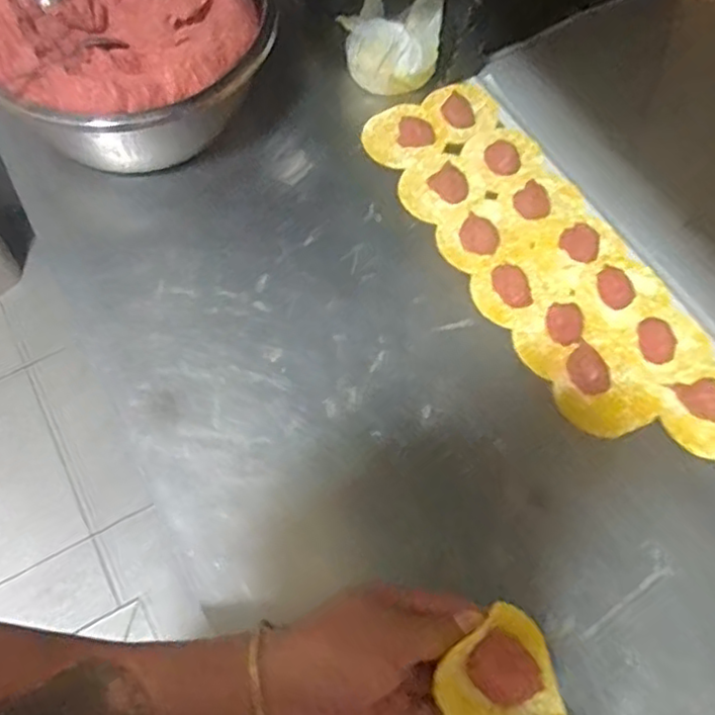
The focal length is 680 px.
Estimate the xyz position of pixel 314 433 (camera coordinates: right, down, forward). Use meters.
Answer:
(-0.038, 0.062, 0.578)

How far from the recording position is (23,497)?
4.128 feet

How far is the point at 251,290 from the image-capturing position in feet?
2.006

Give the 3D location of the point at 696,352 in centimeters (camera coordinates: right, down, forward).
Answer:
(29.3, -0.8, 64.2)

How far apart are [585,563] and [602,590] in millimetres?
21

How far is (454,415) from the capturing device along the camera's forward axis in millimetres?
594

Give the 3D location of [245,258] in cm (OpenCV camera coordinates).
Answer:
(-10.5, -9.3, 61.9)

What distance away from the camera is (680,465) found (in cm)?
60.2

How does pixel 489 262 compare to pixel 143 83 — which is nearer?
pixel 143 83

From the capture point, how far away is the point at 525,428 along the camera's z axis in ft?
1.965

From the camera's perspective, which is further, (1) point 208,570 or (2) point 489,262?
(2) point 489,262

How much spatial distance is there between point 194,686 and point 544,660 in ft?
0.658

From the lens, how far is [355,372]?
59.8 centimetres

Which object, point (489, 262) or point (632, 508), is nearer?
point (632, 508)

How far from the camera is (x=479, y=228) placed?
66.9 cm

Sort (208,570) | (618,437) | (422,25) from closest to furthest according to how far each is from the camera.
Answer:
(208,570) < (618,437) < (422,25)

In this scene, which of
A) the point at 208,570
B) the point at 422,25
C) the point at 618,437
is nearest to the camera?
the point at 208,570

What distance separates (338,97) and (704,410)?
0.447 metres

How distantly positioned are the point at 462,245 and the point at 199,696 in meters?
0.445

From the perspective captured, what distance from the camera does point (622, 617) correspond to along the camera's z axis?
553mm

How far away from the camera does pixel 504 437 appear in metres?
0.594

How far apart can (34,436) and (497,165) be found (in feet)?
3.422

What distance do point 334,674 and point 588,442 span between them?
1.019 ft
